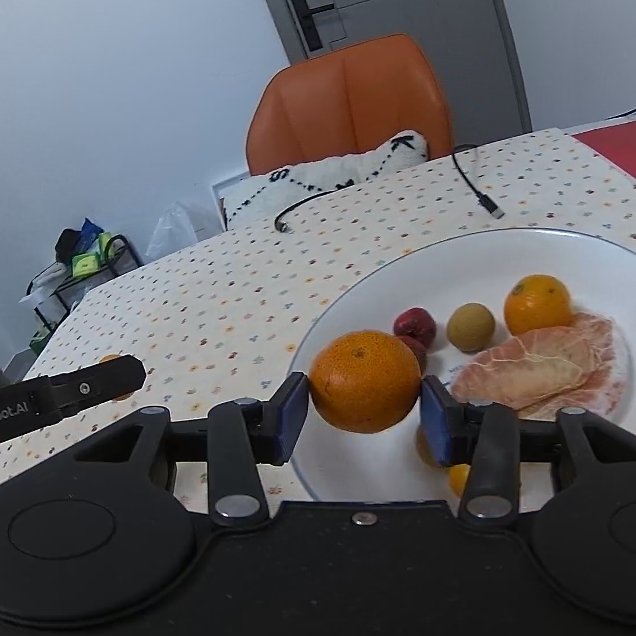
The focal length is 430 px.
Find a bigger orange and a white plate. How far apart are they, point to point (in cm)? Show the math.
Bigger orange: at (366, 377), depth ≈ 12.7 cm
White plate: at (609, 281), depth ≈ 21.5 cm
Offset across the image ≈ 14.0 cm
Depth offset = 21.5 − 12.7 = 8.8 cm
Total distance = √(offset across the image² + depth offset²) = √(14.0² + 8.8²) = 16.5 cm
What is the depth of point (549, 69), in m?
1.310
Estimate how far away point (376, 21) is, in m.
1.445
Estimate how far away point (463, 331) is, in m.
0.230
